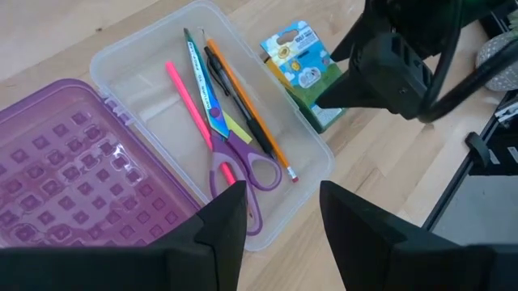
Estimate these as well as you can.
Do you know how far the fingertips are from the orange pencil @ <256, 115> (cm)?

About 17.9 centimetres.

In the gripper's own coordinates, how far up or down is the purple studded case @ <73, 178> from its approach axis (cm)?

Go 4.3 centimetres down.

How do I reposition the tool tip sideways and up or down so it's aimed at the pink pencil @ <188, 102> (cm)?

Go 8.1 centimetres left and 1.0 centimetres up.

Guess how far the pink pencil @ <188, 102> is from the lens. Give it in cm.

25.4 centimetres, roughly.

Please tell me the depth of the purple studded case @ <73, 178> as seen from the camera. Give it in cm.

Roughly 21.8 centimetres.

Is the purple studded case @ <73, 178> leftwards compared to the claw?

Yes.

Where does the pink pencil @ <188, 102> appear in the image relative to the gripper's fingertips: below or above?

The pink pencil @ <188, 102> appears above the gripper's fingertips in the image.

